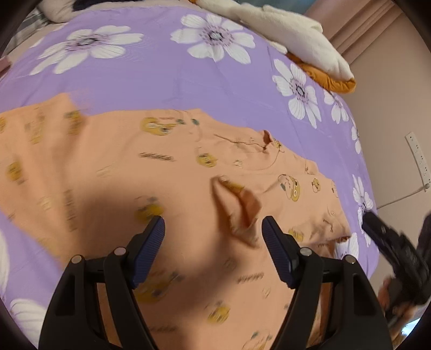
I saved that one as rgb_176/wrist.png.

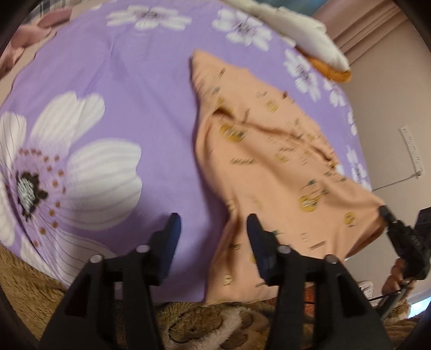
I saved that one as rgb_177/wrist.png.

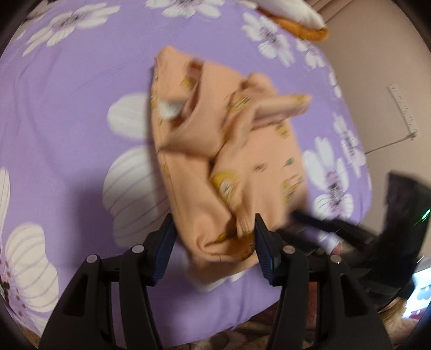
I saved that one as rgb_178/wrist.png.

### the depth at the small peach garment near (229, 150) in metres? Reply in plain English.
The small peach garment near (229, 150) has a depth from the camera of 0.128 metres.

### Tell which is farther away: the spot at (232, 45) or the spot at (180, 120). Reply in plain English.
Depth comparison of the spot at (232, 45) and the spot at (180, 120): the farther is the spot at (232, 45).

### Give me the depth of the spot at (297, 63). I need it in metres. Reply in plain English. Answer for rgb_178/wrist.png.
The spot at (297, 63) appears at a camera distance of 0.431 metres.

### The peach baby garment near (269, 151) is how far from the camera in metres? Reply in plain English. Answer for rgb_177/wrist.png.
Along the camera's viewing axis, the peach baby garment near (269, 151) is 0.212 metres out.

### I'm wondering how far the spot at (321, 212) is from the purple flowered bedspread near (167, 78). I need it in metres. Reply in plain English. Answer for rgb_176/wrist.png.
The estimated distance from the spot at (321, 212) to the purple flowered bedspread near (167, 78) is 0.335 metres.

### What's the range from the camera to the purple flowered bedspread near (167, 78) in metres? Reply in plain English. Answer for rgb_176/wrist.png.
The z-distance from the camera to the purple flowered bedspread near (167, 78) is 0.219 metres.

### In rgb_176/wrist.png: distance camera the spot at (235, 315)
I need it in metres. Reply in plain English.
Measured from the camera, the spot at (235, 315) is 0.115 metres away.

